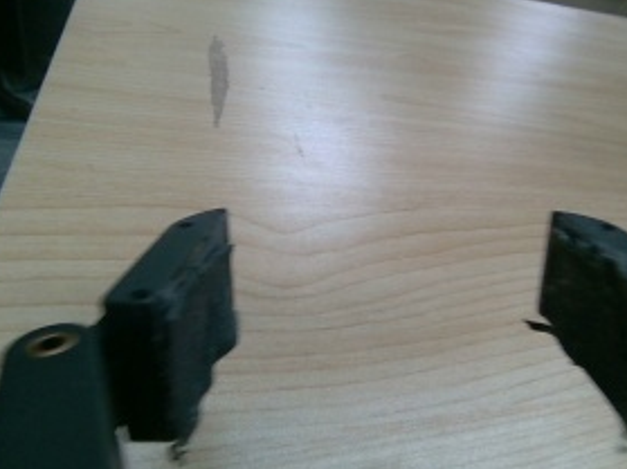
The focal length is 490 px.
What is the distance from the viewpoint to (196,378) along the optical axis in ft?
0.262

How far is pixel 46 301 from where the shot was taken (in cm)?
13.5

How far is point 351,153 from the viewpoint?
221 mm

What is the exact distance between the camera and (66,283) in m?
0.140

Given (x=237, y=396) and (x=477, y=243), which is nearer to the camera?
(x=237, y=396)

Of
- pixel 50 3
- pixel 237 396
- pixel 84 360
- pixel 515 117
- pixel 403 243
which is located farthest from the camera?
pixel 50 3

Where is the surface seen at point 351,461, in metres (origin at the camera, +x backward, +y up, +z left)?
(-0.120, -0.056, -0.010)

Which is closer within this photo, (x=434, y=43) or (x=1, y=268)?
(x=1, y=268)

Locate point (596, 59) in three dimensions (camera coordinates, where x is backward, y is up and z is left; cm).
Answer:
(-42.8, 16.0, -25.8)

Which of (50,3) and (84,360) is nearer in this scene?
(84,360)

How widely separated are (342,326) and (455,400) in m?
0.039

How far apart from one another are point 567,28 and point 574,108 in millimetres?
218

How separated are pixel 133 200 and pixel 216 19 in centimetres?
17.1

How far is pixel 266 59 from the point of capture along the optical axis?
10.63 inches

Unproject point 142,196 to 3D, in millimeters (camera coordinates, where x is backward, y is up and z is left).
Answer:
(-172, 13, 59)

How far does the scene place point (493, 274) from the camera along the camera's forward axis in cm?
18.2

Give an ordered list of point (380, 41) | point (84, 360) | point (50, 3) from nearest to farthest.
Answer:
point (84, 360)
point (380, 41)
point (50, 3)

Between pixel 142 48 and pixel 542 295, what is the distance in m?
0.225

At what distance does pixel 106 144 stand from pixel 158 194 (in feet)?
0.109

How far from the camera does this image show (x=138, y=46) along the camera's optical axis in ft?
0.813

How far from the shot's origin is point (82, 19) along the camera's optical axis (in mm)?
256

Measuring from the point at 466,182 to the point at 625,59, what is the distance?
354 mm

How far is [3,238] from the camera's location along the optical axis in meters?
0.146
